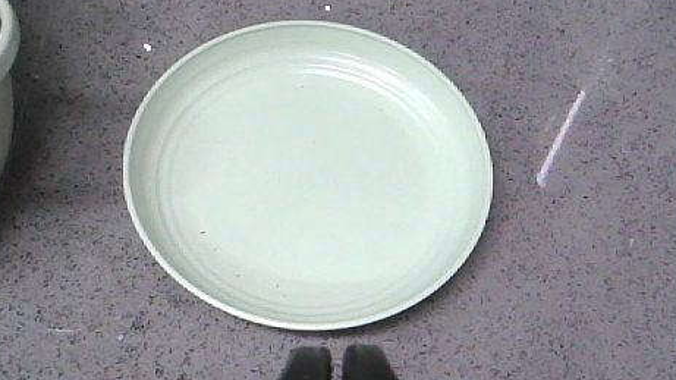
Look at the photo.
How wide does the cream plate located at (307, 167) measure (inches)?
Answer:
7.7 in
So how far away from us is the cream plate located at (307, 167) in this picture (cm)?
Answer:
41.3 cm
